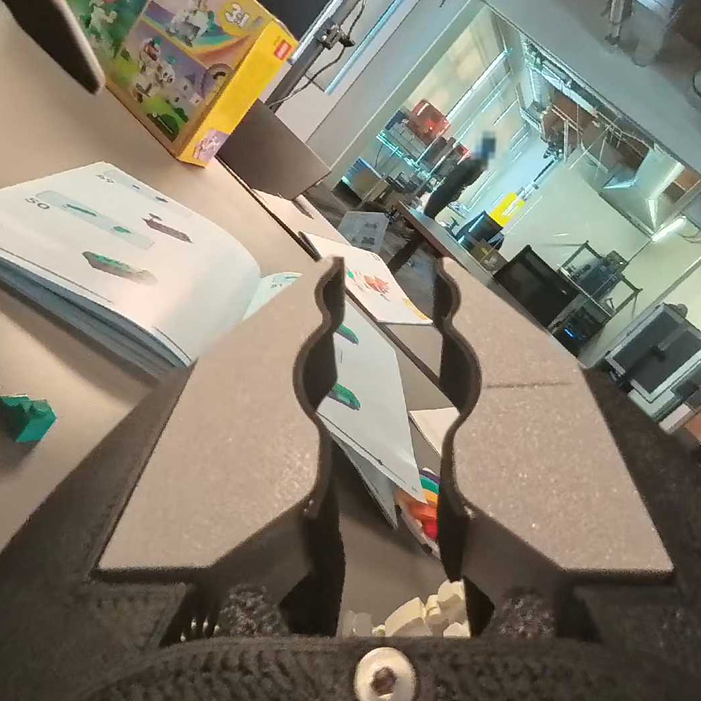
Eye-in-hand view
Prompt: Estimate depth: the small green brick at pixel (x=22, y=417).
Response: Its depth is about 17 centimetres.

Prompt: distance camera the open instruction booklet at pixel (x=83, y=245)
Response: I'd estimate 25 centimetres.

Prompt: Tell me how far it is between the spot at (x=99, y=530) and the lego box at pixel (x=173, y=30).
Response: roughly 49 centimetres

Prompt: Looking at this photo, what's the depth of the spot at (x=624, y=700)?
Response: Estimated at 5 centimetres.

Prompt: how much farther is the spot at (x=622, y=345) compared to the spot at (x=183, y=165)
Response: It's 152 centimetres farther away.

